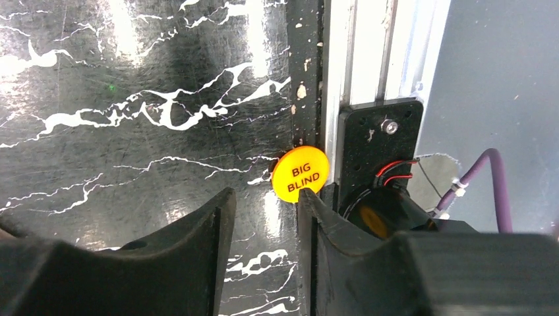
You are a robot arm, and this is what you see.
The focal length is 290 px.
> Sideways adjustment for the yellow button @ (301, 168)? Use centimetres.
2.5 to the right
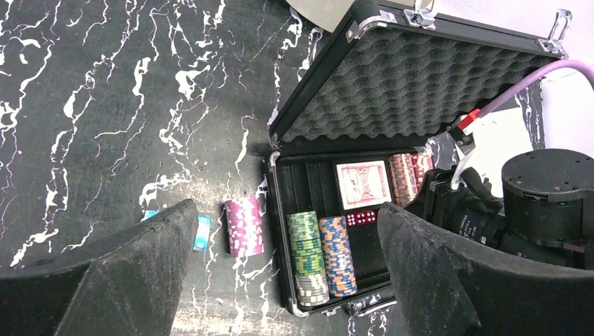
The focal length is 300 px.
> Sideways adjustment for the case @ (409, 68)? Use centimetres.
12.1 to the right
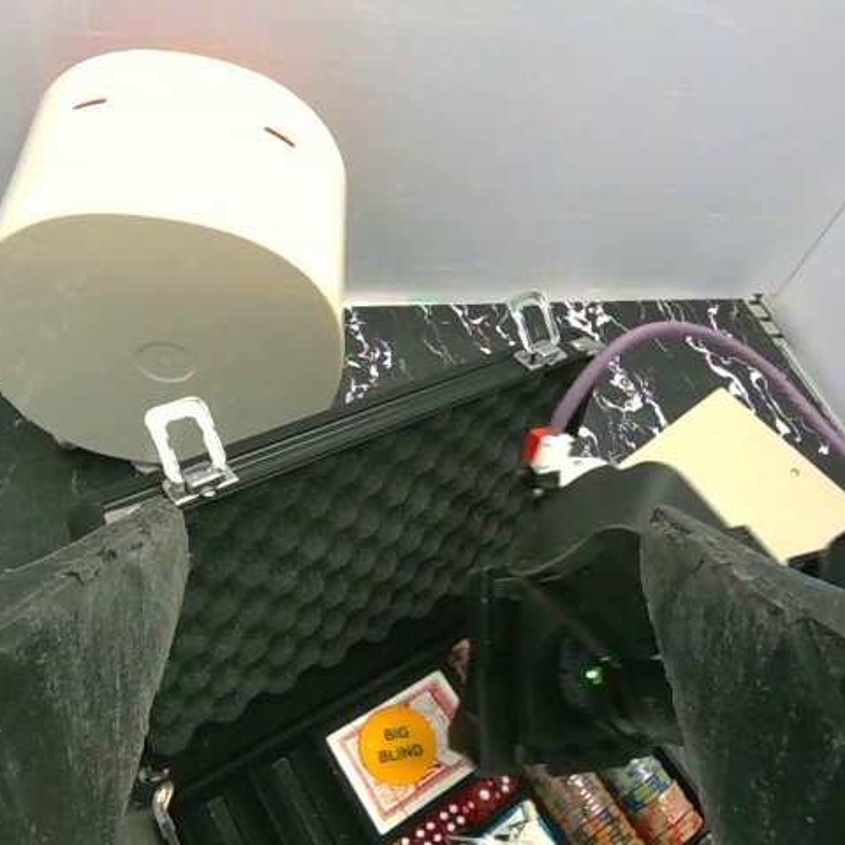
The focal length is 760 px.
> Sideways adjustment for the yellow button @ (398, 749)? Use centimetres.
1.4 to the left
